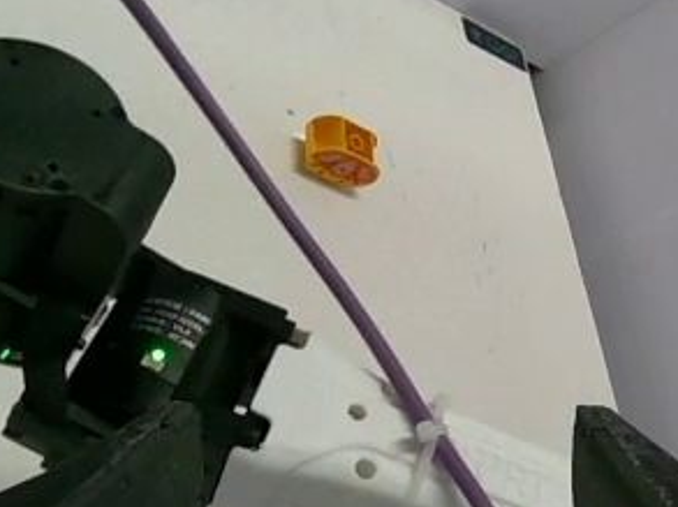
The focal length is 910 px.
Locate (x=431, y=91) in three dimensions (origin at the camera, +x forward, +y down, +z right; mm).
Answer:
(895, -156, 92)

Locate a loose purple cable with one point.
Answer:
[313, 262]

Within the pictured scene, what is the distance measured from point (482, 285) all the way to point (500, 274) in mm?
39

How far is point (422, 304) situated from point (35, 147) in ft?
1.700

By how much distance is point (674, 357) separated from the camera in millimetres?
923

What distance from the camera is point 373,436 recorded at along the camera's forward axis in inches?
12.83

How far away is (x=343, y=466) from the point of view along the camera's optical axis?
0.316m

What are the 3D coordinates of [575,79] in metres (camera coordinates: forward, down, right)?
(1.084, -0.207, 0.284)

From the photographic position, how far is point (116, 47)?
64.0 cm

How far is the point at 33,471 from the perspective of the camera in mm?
480

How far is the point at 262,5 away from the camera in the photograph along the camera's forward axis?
0.767 meters

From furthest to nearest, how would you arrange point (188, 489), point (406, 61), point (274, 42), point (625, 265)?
point (625, 265), point (406, 61), point (274, 42), point (188, 489)

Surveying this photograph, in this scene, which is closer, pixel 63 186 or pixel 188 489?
pixel 188 489

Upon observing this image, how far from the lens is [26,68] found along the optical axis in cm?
27.6

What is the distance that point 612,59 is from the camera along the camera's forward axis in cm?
104.9

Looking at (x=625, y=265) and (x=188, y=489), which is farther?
(x=625, y=265)

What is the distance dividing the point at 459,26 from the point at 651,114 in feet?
0.771

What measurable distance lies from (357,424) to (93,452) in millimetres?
214
